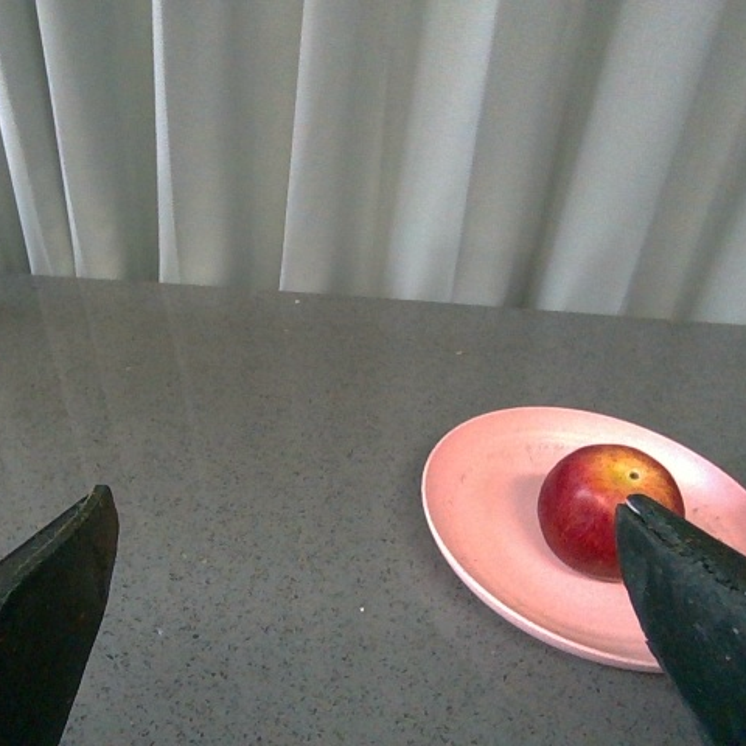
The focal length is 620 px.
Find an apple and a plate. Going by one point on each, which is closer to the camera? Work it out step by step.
Apple: at (592, 498), depth ≈ 36.0 cm
Plate: at (484, 498), depth ≈ 44.4 cm
Depths: 36.0 < 44.4
Answer: apple
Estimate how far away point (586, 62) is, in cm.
59.3
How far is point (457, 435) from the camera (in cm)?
47.5
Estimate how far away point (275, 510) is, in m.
0.44
